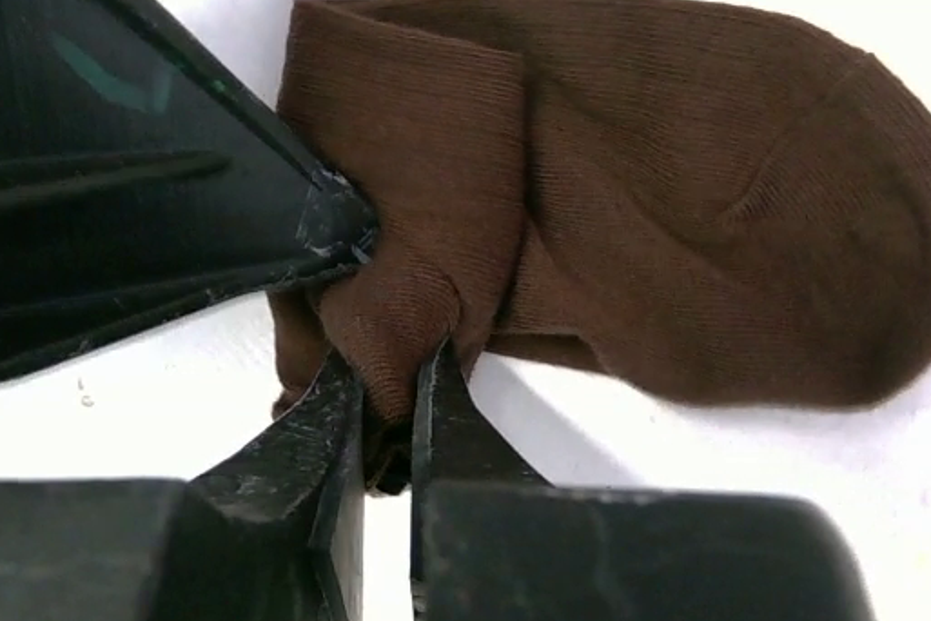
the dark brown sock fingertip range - 2.5 in
